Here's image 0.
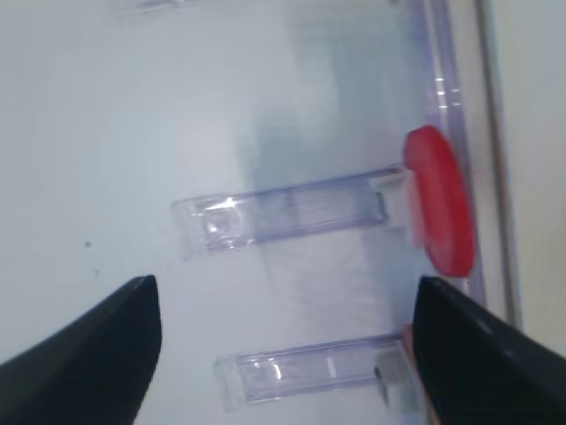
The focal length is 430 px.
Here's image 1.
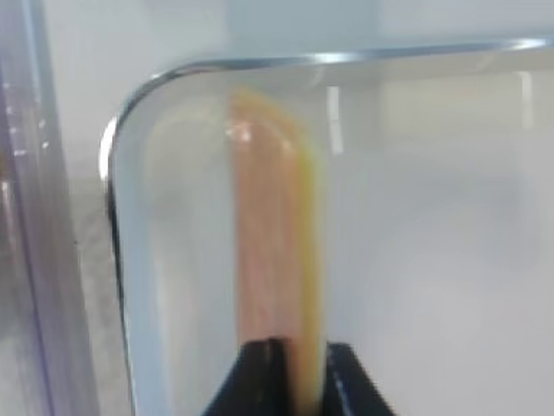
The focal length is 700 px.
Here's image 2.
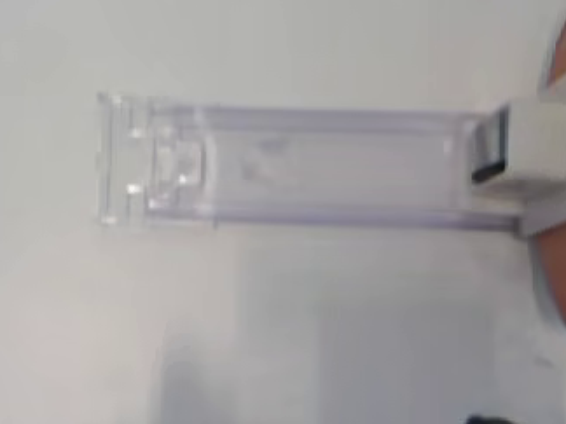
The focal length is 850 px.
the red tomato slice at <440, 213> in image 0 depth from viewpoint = 211 mm
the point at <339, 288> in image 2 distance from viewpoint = 257 mm
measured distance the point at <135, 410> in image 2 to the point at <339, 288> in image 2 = 71 mm
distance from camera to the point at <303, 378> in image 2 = 252 mm
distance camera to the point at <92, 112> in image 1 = 213 mm
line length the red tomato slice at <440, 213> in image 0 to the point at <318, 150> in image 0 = 90 mm
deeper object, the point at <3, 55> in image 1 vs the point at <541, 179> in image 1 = the point at <541, 179> in image 1
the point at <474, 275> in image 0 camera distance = 292 mm
